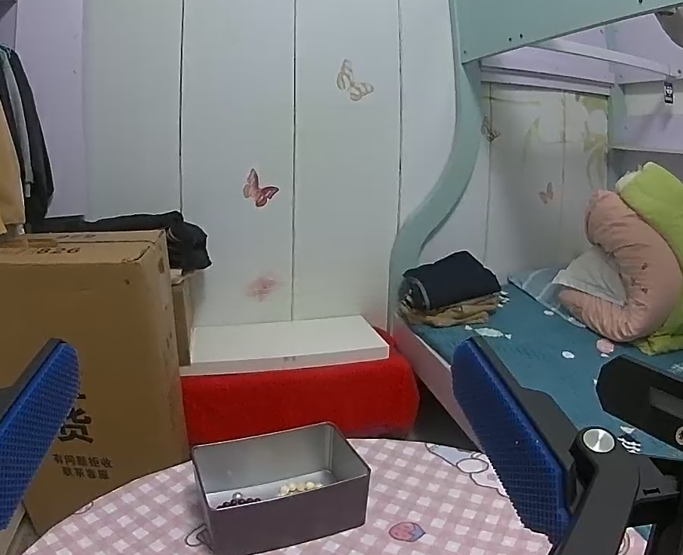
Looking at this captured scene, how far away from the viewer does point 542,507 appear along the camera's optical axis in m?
0.076

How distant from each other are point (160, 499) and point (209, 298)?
131.2cm

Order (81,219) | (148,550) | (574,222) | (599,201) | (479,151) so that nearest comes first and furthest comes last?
(148,550) → (81,219) → (599,201) → (479,151) → (574,222)

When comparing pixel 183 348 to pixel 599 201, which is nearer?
pixel 183 348

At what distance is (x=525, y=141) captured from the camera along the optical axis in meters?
1.835

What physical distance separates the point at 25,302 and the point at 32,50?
0.974 metres

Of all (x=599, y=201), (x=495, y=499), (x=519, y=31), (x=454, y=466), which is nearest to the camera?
(x=495, y=499)

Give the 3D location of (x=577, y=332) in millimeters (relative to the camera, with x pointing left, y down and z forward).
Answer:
(-840, 215, 1506)

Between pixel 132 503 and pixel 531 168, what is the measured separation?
192.4 cm

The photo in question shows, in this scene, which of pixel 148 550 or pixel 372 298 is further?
pixel 372 298

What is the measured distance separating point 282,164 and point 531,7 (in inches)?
39.77

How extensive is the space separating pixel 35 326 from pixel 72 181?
2.416 feet

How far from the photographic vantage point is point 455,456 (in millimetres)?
508

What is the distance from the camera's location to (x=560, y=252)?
6.646 feet

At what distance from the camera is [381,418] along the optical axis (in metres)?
1.570

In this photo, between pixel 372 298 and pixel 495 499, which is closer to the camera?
pixel 495 499

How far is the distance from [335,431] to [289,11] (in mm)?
1510

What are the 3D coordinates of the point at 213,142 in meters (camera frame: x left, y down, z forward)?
(0.442, -0.470, 1.535)

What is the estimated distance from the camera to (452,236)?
185.3 centimetres

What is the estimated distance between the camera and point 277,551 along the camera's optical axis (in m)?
0.371

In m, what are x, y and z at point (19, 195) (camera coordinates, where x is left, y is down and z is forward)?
(0.861, -0.199, 1.024)

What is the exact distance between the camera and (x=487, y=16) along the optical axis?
1.397 meters

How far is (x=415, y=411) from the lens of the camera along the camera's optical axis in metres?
1.614
